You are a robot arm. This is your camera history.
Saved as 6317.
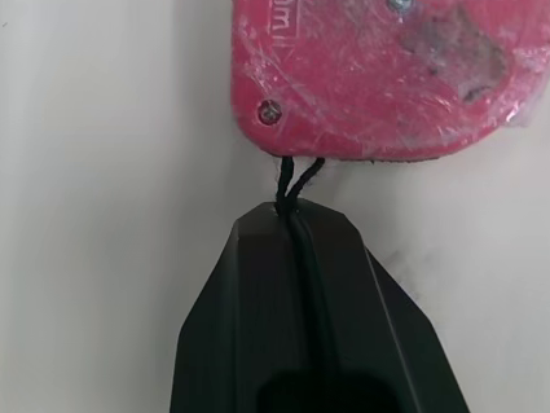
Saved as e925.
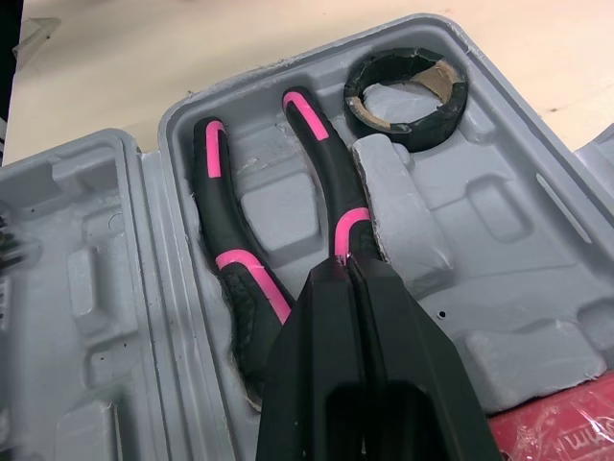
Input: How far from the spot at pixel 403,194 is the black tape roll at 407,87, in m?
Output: Approximately 0.046 m.
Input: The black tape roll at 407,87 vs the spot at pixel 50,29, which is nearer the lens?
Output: The black tape roll at 407,87.
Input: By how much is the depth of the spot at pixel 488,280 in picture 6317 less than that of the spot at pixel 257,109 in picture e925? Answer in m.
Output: 0.033 m.
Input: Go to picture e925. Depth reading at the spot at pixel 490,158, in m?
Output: Approximately 0.113 m.
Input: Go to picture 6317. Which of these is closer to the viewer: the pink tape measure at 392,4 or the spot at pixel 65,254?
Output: The pink tape measure at 392,4.
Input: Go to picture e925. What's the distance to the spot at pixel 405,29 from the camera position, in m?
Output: Approximately 0.136 m.
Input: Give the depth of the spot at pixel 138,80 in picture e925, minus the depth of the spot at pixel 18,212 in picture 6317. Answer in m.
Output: 0.068 m.
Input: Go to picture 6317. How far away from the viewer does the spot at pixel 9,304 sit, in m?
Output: Approximately 0.110 m.
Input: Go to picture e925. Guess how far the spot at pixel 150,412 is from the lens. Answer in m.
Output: Approximately 0.093 m.
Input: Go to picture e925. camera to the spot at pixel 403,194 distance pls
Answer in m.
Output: Approximately 0.113 m.
